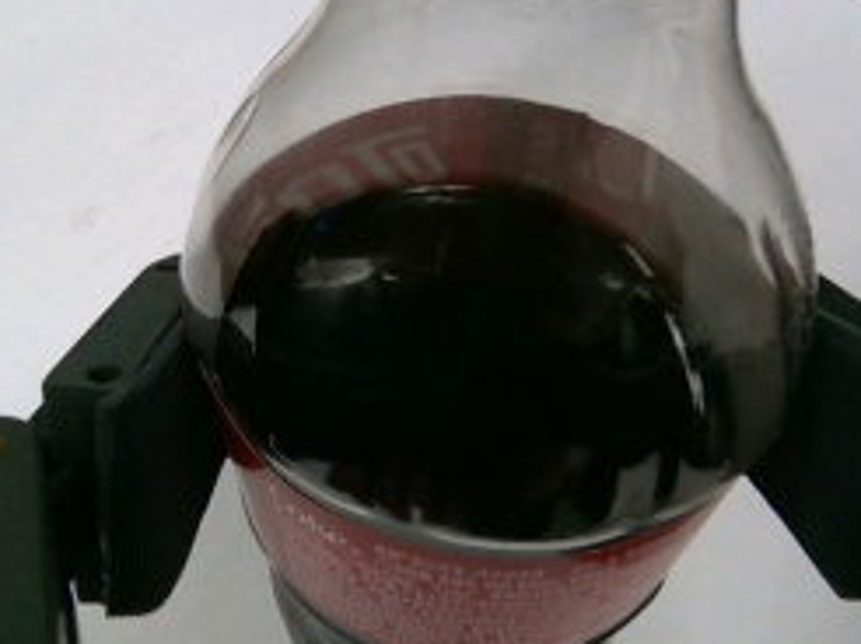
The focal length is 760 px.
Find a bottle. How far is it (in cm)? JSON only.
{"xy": [502, 257], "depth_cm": 6.5}
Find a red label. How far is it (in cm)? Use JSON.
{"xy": [460, 607], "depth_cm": 7.8}
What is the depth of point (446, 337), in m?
0.066
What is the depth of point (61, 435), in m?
0.076
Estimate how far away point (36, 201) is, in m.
0.275
